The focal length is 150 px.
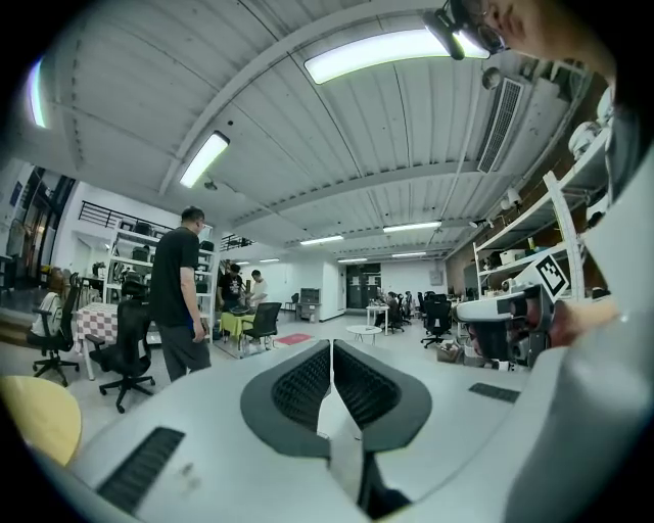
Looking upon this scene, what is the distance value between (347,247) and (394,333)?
3374 millimetres

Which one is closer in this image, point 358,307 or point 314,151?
point 314,151

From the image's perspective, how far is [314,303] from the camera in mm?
5513

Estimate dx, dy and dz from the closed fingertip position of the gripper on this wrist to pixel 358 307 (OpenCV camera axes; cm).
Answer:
(114.1, 174.1, 581.8)

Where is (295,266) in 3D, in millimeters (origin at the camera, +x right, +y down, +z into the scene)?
(-1297, 128, 5920)

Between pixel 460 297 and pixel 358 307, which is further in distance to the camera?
pixel 358 307

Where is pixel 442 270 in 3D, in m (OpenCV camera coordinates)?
(4.278, 0.276, 5.045)

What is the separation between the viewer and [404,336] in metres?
3.557

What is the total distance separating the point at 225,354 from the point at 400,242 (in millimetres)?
5701

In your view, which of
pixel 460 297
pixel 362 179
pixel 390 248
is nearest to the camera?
pixel 362 179

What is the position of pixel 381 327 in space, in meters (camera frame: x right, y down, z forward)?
(1.562, 1.928, 4.275)

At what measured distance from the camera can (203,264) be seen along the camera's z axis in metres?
2.659

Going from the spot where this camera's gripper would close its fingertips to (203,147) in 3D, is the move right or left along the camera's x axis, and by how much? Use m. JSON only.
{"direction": "left", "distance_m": 1.279}

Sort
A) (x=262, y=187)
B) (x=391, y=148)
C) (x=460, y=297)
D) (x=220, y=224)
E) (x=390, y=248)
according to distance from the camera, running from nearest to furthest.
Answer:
(x=391, y=148), (x=262, y=187), (x=220, y=224), (x=460, y=297), (x=390, y=248)

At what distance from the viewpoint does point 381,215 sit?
3346mm

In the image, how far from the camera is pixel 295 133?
1450 millimetres

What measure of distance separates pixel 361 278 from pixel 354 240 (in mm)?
1711

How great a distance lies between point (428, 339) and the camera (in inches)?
111.96

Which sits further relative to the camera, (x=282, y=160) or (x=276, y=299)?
(x=276, y=299)

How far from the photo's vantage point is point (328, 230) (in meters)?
4.333

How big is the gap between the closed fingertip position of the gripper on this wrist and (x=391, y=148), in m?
2.263

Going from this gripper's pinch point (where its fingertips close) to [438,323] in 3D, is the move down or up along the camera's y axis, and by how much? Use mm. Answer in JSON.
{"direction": "down", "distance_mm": 1126}

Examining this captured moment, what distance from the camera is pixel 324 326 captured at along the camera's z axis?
189.43 inches

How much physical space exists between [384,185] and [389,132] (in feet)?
2.541

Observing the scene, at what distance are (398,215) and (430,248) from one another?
269.5cm

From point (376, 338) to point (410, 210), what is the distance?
315.4cm

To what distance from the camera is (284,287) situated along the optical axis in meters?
5.944
